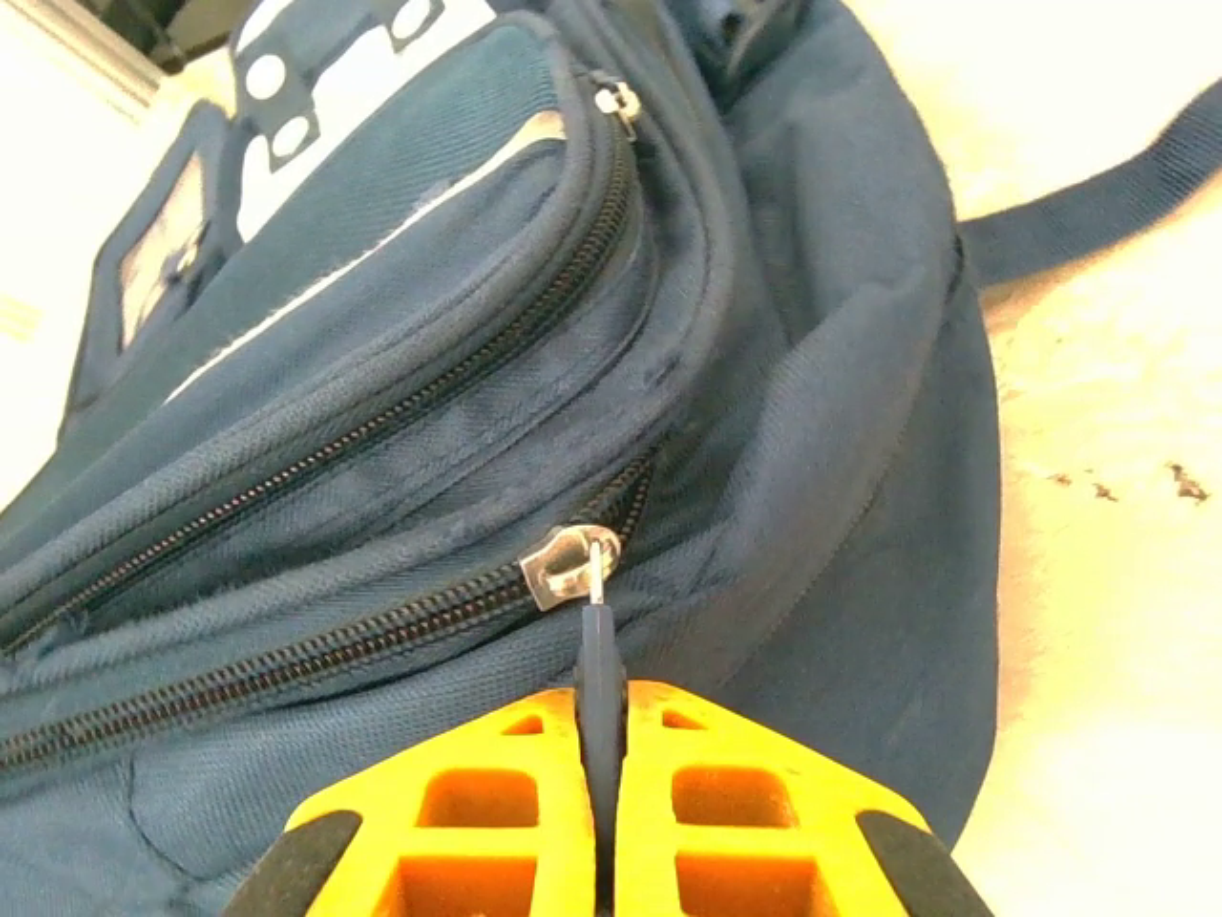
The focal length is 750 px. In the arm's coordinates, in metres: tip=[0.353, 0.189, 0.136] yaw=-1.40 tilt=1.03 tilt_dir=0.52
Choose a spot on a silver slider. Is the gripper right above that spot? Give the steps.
Silver slider: at (568, 566)
Spot straight below the gripper: (855, 788)
Offset right in the picture ≈ -0.010 m
Offset up in the picture ≈ 0.025 m
Picture right, in the arm's axes = (cos(yaw), sin(yaw)) = (cos(-1.40), sin(-1.40)) = (0.170, -0.985)
Picture up, in the arm's axes = (-sin(yaw), cos(yaw)) = (0.985, 0.170)
Move = offset right × picture right + offset up × picture up = -0.010 × (0.170, -0.985) + 0.025 × (0.985, 0.170) = (0.023, 0.014) m
Target = tip + move = (0.353, 0.189) + (0.023, 0.014) = (0.376, 0.203) m
Distance to move = √(0.023² + 0.014²) = 0.027 m
Lined up (within 0.02 m)? 0.027 ≥ 0.02, so no
